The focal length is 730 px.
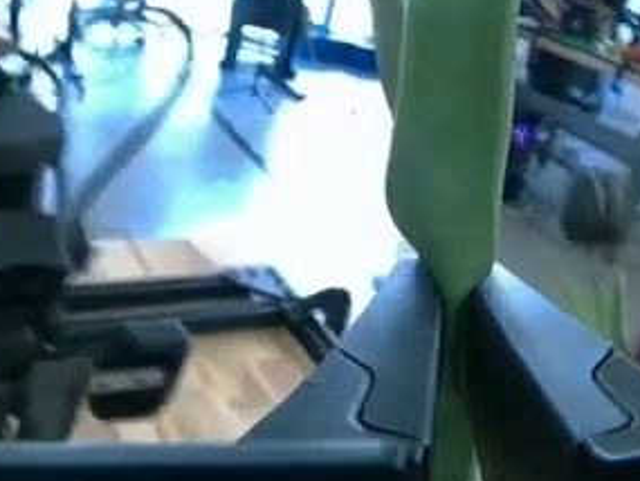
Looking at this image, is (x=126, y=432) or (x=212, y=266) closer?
(x=126, y=432)

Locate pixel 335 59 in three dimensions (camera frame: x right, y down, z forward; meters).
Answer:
(0.117, -1.252, 4.978)

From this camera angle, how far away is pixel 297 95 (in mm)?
4567

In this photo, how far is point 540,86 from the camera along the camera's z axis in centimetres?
363.6

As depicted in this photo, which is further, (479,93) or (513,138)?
(513,138)

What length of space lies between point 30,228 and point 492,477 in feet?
1.065

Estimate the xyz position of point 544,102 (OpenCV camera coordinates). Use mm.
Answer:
(1074, -659, 3362)

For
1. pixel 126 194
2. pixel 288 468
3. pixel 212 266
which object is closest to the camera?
pixel 288 468

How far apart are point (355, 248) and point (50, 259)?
245.6cm

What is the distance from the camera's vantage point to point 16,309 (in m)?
0.379

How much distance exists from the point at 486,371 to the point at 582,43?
3665 mm

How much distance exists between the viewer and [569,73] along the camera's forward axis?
355.2cm

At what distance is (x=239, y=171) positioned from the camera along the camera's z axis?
128.53 inches

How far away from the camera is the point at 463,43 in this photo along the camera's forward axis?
0.094 metres

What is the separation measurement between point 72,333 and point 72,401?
4.0 cm

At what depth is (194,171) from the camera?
10.394 ft

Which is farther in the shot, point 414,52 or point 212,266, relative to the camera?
point 212,266

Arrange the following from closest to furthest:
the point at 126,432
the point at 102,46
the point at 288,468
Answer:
the point at 288,468 → the point at 126,432 → the point at 102,46

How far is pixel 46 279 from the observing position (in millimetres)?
369

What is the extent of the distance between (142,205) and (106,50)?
2079 mm

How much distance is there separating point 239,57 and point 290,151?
1.309 m

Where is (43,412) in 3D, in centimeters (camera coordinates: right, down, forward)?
(-12.6, 7.8, 36.1)

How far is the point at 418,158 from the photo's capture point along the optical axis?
0.099 meters
